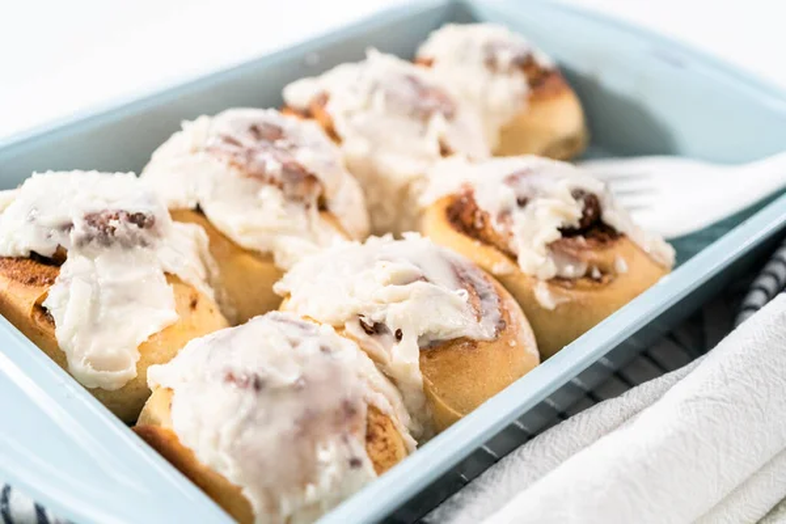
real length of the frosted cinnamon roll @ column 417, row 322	0.076 meters.
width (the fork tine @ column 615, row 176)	0.004 meters.
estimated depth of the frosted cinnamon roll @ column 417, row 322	0.440 meters.
